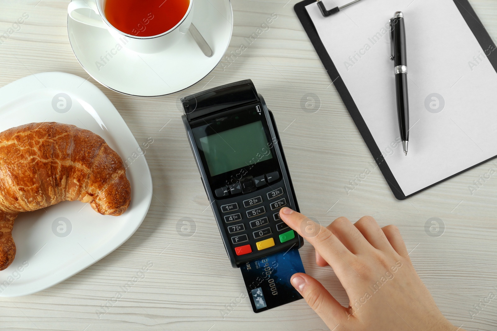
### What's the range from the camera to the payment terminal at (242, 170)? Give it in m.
Maybe 0.315 m.

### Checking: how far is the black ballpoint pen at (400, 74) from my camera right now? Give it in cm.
Roughly 36.3 cm from the viewpoint.

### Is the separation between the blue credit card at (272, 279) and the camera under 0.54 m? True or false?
true

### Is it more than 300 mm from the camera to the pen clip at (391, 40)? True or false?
true

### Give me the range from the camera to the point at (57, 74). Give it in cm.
34.9 cm.

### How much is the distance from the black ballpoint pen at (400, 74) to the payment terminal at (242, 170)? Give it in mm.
roughly 185 mm

